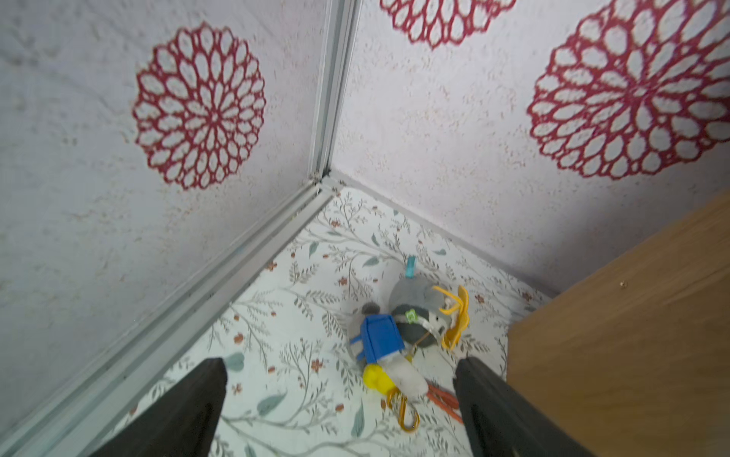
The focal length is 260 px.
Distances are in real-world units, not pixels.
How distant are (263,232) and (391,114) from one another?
11.27 inches

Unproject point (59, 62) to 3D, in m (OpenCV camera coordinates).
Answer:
(-0.189, -0.101, 0.167)

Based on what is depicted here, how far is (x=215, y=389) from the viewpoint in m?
0.087

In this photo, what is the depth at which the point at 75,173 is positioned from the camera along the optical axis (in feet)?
0.665

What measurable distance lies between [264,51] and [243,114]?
0.074 m

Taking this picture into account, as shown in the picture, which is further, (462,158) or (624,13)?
(462,158)

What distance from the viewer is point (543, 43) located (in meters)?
0.308

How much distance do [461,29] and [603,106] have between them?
196 mm

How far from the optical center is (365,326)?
0.901 feet

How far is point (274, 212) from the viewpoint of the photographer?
0.459m

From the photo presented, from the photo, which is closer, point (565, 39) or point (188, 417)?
point (188, 417)

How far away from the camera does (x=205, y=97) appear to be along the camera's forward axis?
0.885 ft

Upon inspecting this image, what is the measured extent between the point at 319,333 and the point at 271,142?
0.273 m

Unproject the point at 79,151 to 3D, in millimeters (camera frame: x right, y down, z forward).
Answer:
(-208, -54, 198)

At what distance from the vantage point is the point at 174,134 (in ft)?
0.852

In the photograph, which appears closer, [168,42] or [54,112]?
[54,112]

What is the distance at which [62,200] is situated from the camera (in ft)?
0.668

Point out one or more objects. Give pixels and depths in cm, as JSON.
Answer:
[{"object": "shelf side panel", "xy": [632, 316], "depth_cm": 21.6}, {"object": "carabiner", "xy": [415, 424], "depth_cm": 27.3}]
